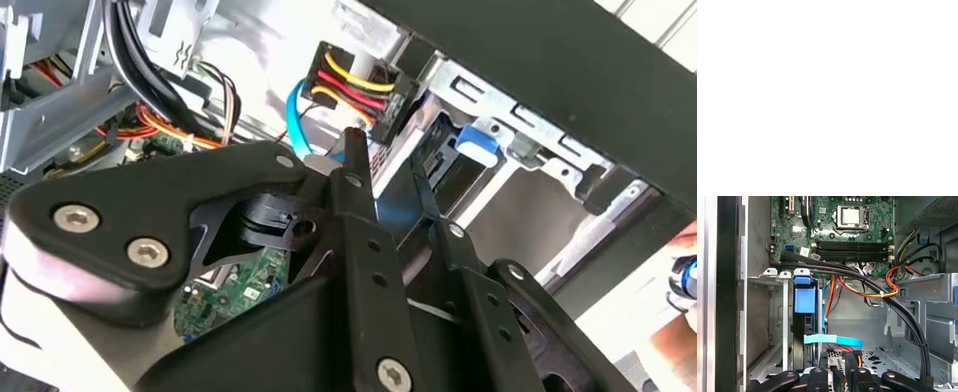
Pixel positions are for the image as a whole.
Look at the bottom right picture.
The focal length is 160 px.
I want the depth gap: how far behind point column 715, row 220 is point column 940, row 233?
roughly 184 mm

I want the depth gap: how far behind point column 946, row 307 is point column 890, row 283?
roughly 92 mm

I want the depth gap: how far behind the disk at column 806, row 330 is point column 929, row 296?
roughly 39 mm

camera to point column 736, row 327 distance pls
roughly 160 mm

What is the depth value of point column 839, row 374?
roughly 156 mm

